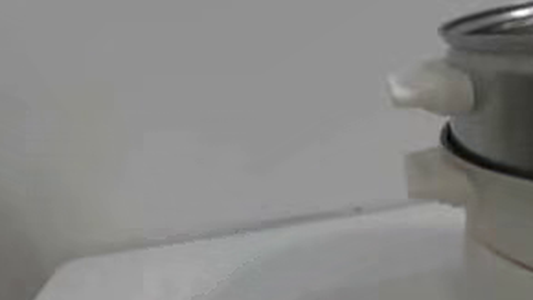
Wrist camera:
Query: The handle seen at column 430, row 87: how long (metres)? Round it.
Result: 0.05 m
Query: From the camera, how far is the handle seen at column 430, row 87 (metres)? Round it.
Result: 0.35 m
